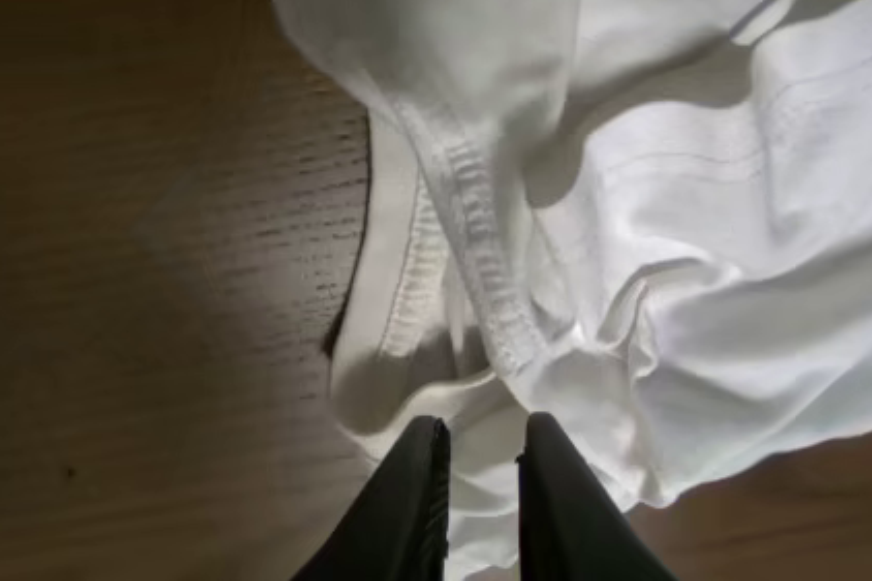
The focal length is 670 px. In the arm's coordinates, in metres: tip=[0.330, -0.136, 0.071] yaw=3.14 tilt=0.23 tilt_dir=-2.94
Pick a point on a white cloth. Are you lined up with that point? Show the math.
White cloth: at (728, 60)
Spot straight below the gripper: (393, 219)
Error right in the image ≈ 0.066 m
Error up in the image ≈ 0.043 m
Image right, in the arm's axes = (cos(yaw), sin(yaw)) = (cos(3.14), sin(3.14)) = (-1.000, 0.002)
Image up, in the arm's axes = (-sin(yaw), cos(yaw)) = (-0.002, -1.000)
Move = error right · image right + error up · image up = 0.066 · (-1.000, 0.002) + 0.043 · (-0.002, -1.000) = (-0.066, -0.043) m
Target = tip + move = (0.330, -0.136) + (-0.066, -0.043) = (0.264, -0.179) m
Distance to move = √((-0.066)² + (-0.043)²) = 0.079 m
Lined up (within 0.02 m)? 0.079 ≥ 0.02, so no
